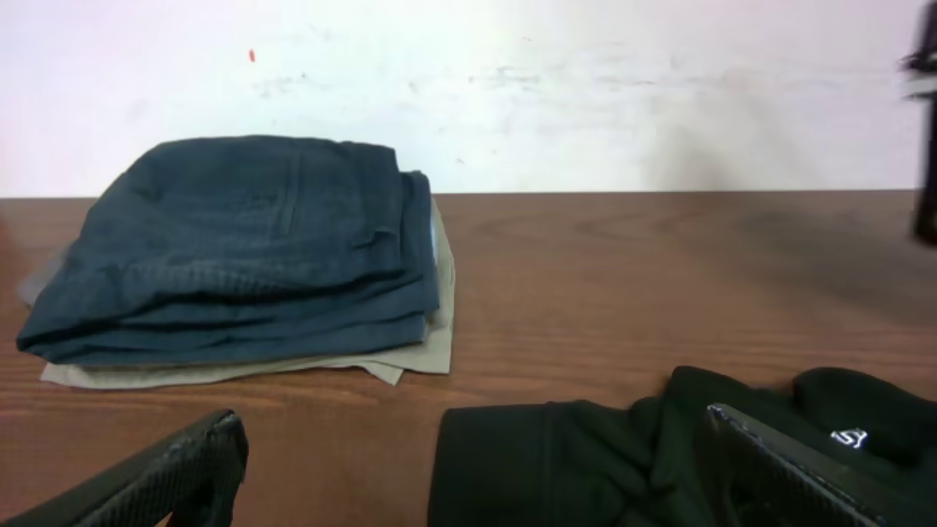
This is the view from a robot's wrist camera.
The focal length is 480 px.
<question>In the wrist view, how should the gripper be shifted to sit in line with the black garment at <580, 463> in cm? Answer in JSON. Positive means left and up.</question>
<answer>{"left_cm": -6.3, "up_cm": -15.3}</answer>
<question>How far should you strafe to line up with the dark cloth at <249, 256> in cm? Answer in JSON. Use signs: + is left.</question>
<answer>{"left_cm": 15.5}</answer>
<question>Distance the end effector must still advance to come level with the black garment at <580, 463> in cm? Answer in JSON.</question>
<answer>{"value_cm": 12.5}</answer>
